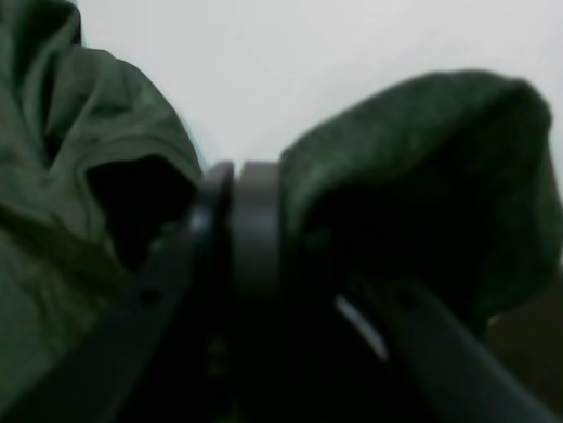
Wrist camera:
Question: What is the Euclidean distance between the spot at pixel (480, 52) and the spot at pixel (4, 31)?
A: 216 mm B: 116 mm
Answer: A

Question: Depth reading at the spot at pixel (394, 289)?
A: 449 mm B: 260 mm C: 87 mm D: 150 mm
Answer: C

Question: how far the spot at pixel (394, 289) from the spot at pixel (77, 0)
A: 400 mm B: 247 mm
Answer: B

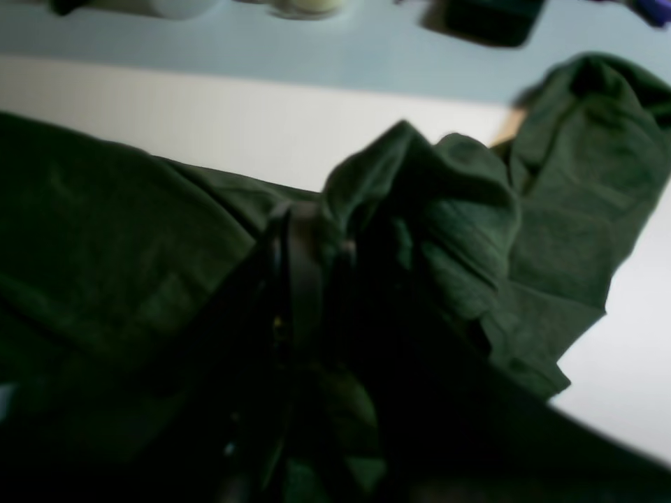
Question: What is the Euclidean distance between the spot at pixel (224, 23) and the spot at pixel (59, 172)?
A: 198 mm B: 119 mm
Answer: A

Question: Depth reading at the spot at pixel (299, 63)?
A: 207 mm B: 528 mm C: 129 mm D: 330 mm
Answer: D

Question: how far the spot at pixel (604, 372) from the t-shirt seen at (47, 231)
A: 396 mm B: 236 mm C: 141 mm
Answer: A

